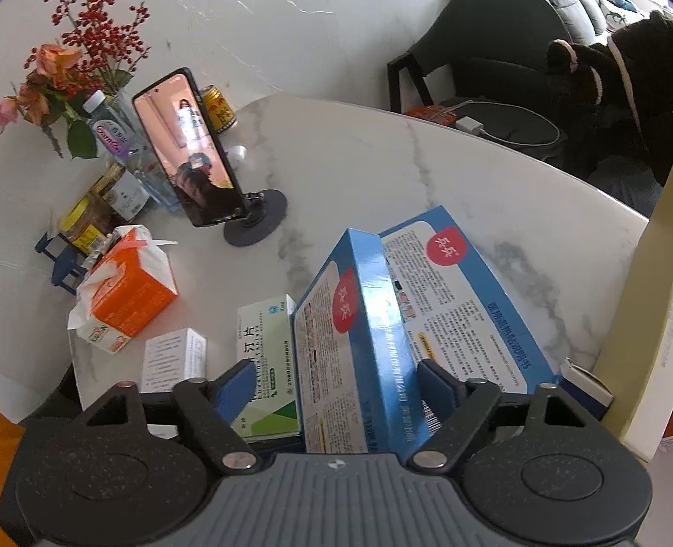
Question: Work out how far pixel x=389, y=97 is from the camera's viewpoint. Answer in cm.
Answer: Approximately 81.7 centimeters.

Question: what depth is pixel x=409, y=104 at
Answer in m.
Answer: It's roughly 0.860 meters from the lens.

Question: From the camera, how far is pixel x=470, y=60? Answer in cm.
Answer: 78.9 centimeters or so.

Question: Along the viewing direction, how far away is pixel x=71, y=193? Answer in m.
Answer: Roughly 0.402 meters.

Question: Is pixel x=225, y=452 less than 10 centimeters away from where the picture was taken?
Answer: yes

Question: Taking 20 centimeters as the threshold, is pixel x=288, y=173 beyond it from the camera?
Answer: yes

